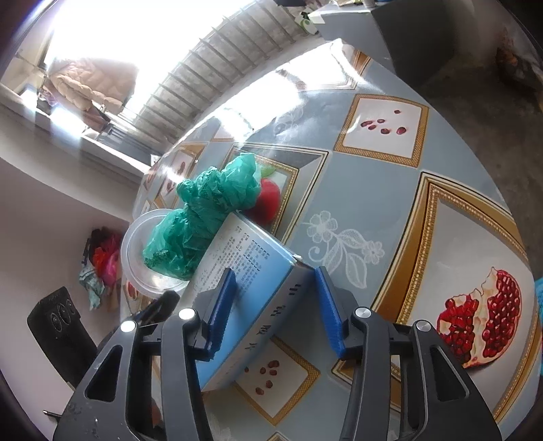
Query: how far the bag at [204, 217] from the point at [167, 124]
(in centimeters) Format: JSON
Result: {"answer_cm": 230}
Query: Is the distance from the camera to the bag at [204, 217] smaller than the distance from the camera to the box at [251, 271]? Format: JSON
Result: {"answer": false}
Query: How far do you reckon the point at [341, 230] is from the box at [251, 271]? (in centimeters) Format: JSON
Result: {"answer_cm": 5}
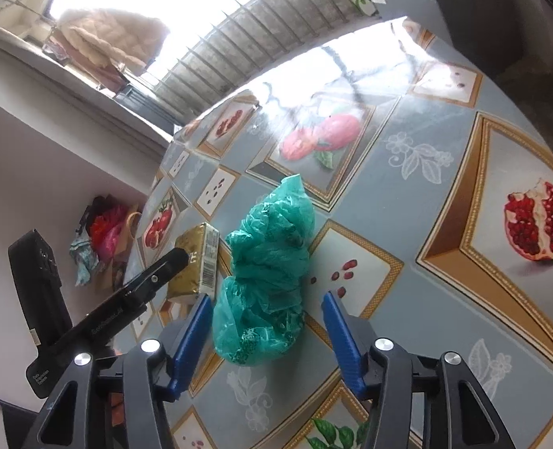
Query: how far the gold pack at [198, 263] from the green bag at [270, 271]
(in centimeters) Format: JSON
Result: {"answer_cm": 10}
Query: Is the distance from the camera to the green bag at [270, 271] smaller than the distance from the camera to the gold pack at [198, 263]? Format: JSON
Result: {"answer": true}
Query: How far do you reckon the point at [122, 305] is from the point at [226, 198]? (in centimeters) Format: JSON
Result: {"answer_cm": 16}
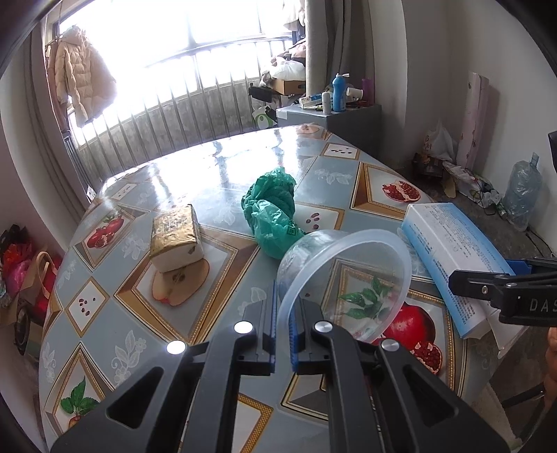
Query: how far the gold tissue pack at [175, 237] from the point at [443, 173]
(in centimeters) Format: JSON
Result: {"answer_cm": 137}
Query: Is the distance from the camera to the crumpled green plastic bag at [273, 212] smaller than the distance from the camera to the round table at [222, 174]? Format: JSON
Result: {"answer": true}
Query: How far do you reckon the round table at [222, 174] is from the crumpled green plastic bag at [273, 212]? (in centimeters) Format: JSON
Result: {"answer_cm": 21}
